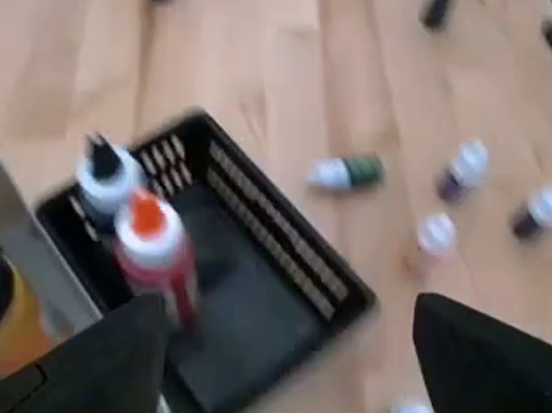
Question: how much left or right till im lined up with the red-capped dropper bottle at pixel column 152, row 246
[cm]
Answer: 4.9 centimeters left

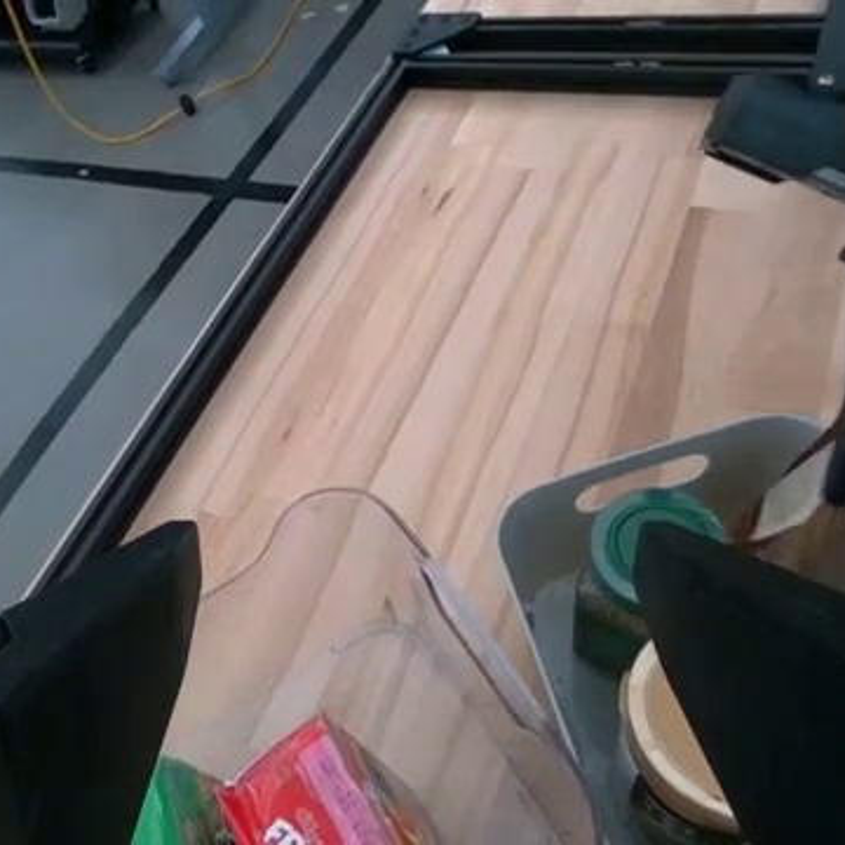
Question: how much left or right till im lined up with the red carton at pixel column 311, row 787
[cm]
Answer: 2.3 centimeters left

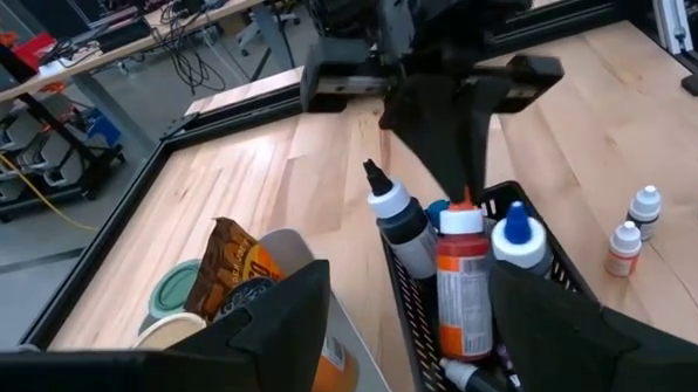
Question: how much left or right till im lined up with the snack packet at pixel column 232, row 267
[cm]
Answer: 10.6 centimeters left

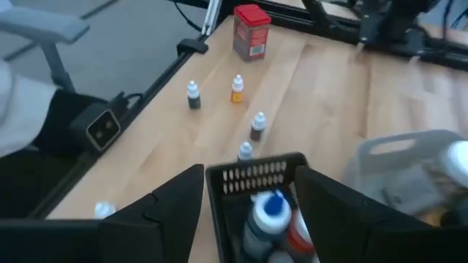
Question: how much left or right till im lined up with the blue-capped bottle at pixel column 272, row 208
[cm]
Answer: 2.0 centimeters right

